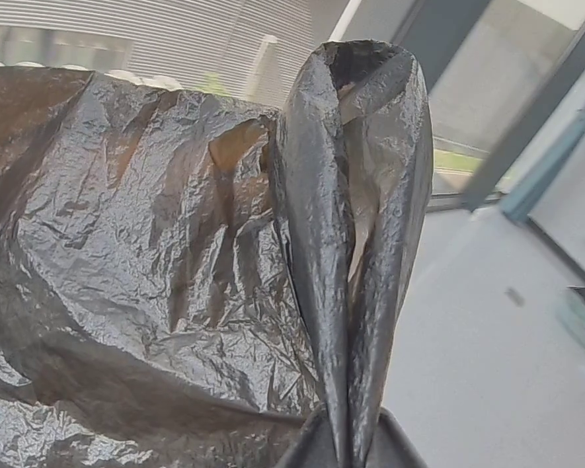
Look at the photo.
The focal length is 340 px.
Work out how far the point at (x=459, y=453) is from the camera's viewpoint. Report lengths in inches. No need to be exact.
Roughly 29 in
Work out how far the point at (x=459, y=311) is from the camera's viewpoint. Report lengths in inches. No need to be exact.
Roughly 49 in
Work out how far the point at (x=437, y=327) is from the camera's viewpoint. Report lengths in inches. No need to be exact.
Roughly 44 in
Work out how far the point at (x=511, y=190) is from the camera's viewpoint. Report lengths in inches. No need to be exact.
Roughly 99 in
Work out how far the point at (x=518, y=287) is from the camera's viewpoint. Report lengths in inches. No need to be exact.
Roughly 66 in
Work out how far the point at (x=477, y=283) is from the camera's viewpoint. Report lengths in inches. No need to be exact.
Roughly 58 in
